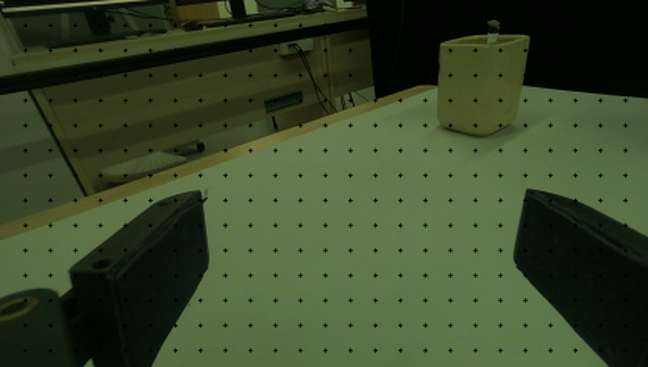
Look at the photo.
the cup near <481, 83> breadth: 9.9 centimetres
